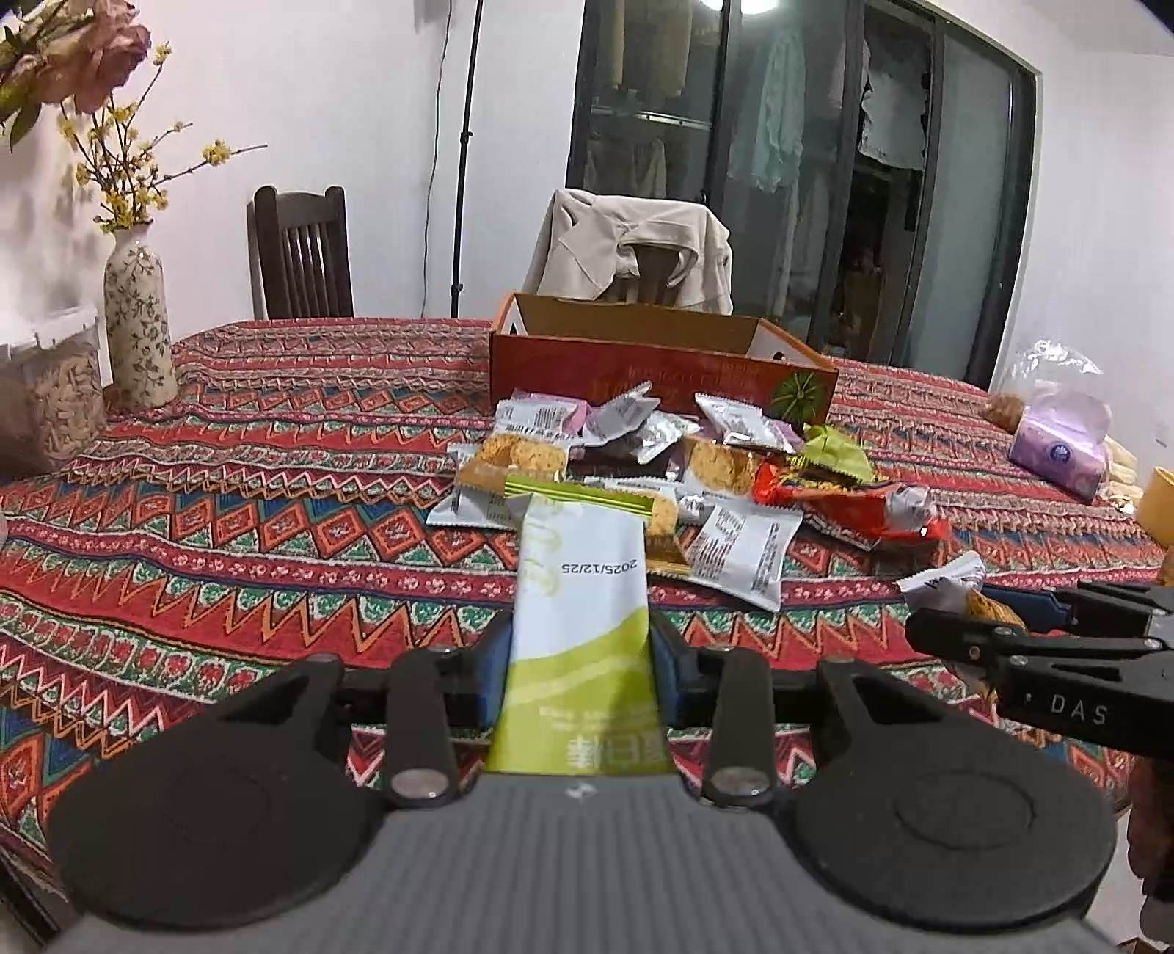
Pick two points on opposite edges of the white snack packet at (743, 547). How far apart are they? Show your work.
Actual size ≈ 5.0 cm
Edge pixels: (698, 533), (782, 560)
Size in pixels = √((782 - 698)² + (560 - 533)²) = 88 px
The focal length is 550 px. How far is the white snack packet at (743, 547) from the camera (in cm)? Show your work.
Distance = focal length · actual size / size in pixels = 550 · 5.0 / 88 = 31.2 cm
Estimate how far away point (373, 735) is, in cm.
18.4
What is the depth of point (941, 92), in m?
1.62
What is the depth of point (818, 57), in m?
1.79
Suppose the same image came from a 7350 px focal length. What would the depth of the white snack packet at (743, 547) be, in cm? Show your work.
Distance = focal length · actual size / size in pixels = 7350 · 5.0 / 88 = 417.6 cm
